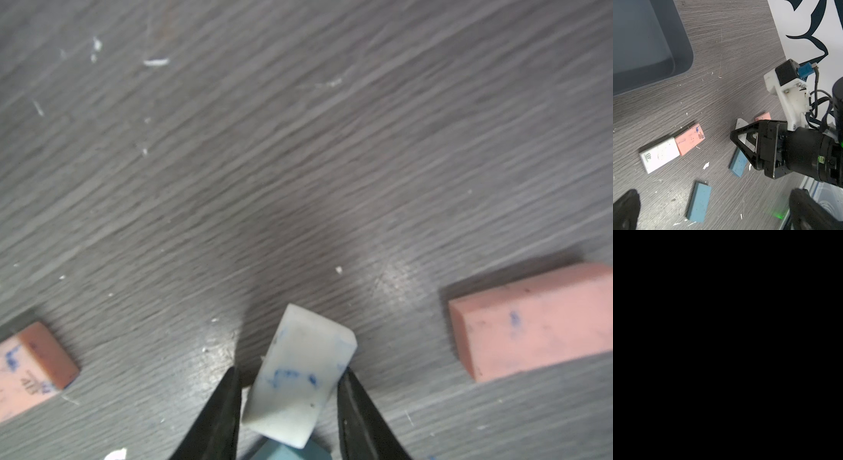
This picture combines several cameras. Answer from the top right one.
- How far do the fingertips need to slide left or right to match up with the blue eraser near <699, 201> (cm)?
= left by 1.7
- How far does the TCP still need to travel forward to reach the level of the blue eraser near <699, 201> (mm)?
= 80
